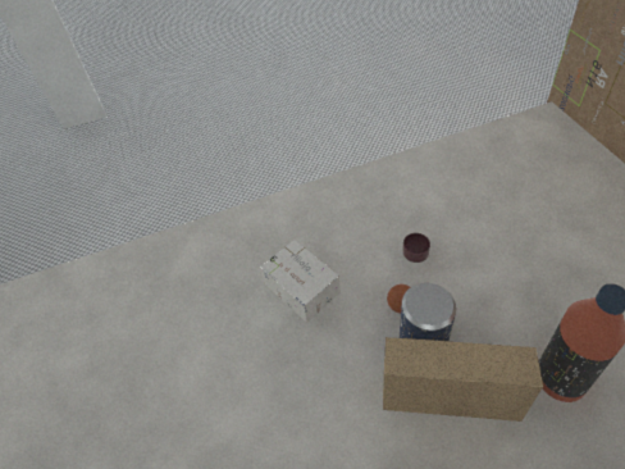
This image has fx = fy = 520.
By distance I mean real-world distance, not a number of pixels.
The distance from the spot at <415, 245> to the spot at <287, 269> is 21.7 cm.
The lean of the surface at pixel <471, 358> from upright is 90 degrees.
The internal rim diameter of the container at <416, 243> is 4.0 cm.
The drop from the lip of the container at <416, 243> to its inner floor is 1.9 cm.
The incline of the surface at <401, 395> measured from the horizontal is 90 degrees.
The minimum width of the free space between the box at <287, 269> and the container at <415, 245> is 12.1 cm.
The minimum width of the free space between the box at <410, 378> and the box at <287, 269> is 13.3 cm.
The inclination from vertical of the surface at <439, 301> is 90 degrees.
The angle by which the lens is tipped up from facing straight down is 38 degrees.
